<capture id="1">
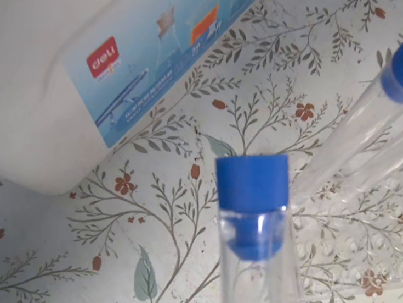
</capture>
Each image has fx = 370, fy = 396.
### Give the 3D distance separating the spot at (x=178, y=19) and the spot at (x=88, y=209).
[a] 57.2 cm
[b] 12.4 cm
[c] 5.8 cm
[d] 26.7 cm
[b]

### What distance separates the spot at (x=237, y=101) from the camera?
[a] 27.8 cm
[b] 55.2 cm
[a]

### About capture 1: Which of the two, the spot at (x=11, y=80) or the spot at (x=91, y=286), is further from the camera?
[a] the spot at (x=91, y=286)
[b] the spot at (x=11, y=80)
[a]

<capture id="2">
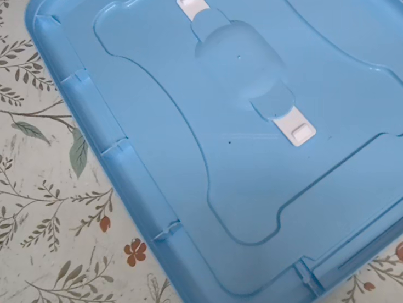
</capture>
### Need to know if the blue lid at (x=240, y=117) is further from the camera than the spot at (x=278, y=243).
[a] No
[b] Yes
[b]

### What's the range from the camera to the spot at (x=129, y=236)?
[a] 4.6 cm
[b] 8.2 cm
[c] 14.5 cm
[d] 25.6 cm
[d]

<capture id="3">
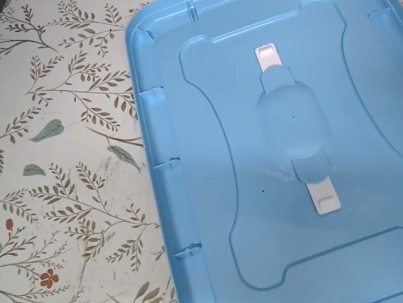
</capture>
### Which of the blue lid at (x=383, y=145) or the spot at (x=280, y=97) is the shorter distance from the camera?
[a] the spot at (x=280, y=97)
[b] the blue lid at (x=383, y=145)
[b]

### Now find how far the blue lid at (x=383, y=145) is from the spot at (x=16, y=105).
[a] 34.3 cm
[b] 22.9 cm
[a]

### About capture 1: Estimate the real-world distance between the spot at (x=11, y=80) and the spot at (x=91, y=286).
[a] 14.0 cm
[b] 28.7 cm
[a]

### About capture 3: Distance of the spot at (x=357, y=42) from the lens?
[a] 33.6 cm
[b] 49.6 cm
[a]

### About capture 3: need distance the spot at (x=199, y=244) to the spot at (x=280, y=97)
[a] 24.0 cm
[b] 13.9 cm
[b]

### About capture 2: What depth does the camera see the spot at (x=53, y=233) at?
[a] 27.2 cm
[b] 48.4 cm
[a]

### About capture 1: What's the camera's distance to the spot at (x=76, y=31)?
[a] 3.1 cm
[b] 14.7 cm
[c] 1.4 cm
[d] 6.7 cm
[b]

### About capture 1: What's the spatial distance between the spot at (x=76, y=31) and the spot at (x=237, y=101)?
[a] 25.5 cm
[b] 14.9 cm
[b]

